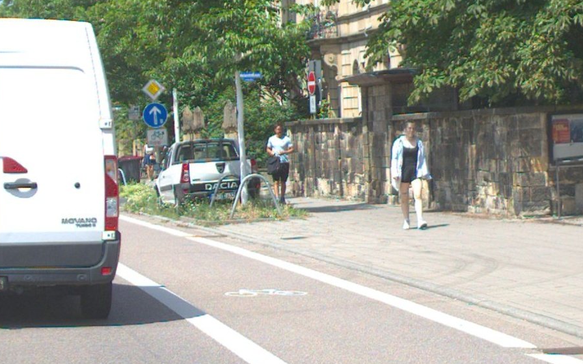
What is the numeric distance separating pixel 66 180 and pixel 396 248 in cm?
996

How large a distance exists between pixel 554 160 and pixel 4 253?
1803 centimetres

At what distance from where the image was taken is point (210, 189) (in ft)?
141

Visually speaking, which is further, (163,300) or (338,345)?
(163,300)

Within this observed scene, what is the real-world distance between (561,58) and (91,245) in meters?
16.8

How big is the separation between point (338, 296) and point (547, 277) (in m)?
2.28

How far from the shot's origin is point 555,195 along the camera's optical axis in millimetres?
34254

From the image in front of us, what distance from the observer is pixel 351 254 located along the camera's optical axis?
2690 centimetres

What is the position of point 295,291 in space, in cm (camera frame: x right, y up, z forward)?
(3, -101, 2069)

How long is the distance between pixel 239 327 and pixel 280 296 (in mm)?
2727

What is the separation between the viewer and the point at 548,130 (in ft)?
112

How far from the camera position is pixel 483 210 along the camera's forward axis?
3493cm

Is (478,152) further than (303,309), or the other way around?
(478,152)

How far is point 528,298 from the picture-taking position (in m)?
19.5

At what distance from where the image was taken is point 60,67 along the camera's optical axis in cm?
1755

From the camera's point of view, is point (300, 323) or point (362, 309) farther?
point (362, 309)

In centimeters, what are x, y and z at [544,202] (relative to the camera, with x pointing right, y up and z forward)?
(390, -31, 3426)

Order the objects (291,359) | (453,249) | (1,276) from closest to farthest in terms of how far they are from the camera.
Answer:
(291,359) → (1,276) → (453,249)

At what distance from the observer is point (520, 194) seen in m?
35.8

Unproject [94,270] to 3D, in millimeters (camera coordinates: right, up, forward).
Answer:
(-1542, -688, 17495)

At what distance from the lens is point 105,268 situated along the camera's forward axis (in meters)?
17.5

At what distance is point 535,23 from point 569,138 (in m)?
2.00

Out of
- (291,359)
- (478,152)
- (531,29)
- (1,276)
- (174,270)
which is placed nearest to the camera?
(291,359)
